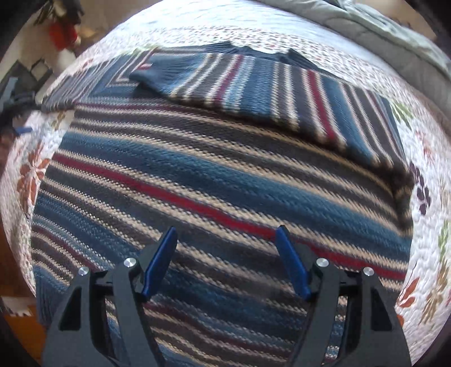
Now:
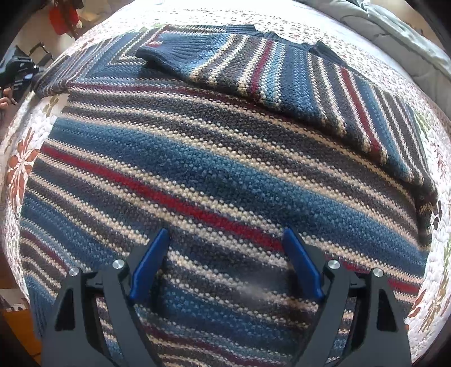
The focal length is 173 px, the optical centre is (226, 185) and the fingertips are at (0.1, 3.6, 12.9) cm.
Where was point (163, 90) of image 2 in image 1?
[151, 108]
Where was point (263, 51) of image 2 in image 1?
[234, 66]
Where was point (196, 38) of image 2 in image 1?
[178, 60]
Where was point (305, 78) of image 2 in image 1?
[267, 86]
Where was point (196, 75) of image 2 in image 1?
[174, 95]
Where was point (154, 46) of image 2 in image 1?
[144, 69]
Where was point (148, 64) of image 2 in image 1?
[139, 85]
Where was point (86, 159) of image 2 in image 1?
[92, 164]
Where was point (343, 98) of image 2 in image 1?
[304, 98]
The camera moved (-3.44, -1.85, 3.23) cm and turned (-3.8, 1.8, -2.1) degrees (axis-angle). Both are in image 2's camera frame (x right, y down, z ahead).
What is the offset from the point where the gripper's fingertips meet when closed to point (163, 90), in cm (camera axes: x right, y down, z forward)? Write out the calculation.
Match in image 1: (151, 108)
Lens distortion: too large to triangulate
Depth ~ 15.1 cm
Right of the camera ~ -6.6 cm
Down from the camera ~ -9.8 cm
Offset = (right, down, depth) - fingertips = (-6.6, -9.8, 15.1) - (0.1, 3.6, 12.9) = (-6.7, -13.4, 2.2) cm
Between the fingers? no
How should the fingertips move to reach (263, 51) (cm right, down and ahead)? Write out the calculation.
Match in image 1: (234, 66)
Lens distortion: too large to triangulate
Depth ~ 15.5 cm
Right of the camera ~ 4.4 cm
Down from the camera ~ -15.7 cm
Offset = (right, down, depth) - fingertips = (4.4, -15.7, 15.5) - (0.1, 3.6, 12.9) = (4.3, -19.3, 2.6) cm
Between the fingers? no
